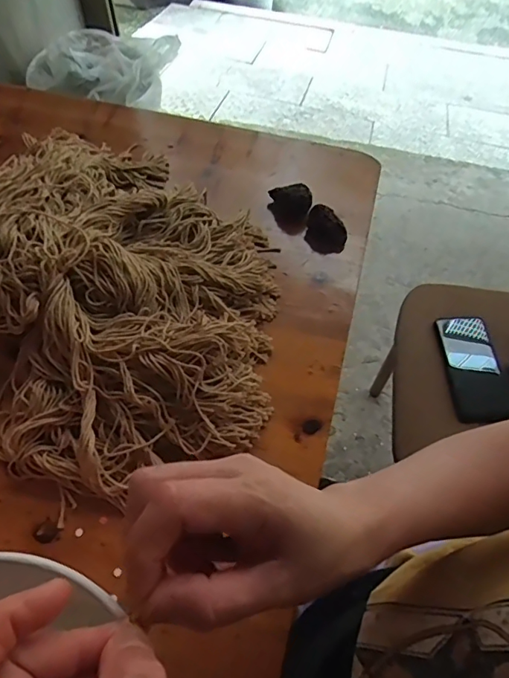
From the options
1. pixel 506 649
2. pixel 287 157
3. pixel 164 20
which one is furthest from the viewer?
pixel 164 20

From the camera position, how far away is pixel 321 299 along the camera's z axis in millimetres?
441

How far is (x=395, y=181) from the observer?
144.1 cm

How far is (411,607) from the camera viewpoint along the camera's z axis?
0.308 m

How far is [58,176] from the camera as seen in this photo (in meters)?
0.438

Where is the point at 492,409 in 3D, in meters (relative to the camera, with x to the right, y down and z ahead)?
(0.347, 0.104, 0.705)

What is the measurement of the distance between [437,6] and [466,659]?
2.557 meters

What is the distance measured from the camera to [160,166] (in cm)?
50.6

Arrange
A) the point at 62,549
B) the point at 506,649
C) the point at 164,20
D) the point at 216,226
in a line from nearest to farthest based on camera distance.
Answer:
1. the point at 506,649
2. the point at 62,549
3. the point at 216,226
4. the point at 164,20

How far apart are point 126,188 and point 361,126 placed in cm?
144.3

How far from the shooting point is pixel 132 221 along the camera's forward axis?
1.440 ft

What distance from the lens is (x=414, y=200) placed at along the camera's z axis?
1.399 meters

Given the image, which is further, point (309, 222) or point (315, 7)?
point (315, 7)

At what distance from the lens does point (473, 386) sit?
72.2 centimetres

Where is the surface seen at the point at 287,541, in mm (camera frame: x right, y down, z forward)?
(14, 86, 206)

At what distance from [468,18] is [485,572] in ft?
8.499

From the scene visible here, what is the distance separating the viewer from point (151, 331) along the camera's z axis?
365mm

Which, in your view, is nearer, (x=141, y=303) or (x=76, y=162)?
(x=141, y=303)

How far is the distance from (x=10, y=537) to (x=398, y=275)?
1161mm

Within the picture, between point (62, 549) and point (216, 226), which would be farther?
point (216, 226)

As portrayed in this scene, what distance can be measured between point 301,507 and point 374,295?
1.148 meters

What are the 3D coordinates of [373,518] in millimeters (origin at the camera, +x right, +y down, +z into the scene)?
(64, 96, 259)

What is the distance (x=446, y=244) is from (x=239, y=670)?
4.125ft
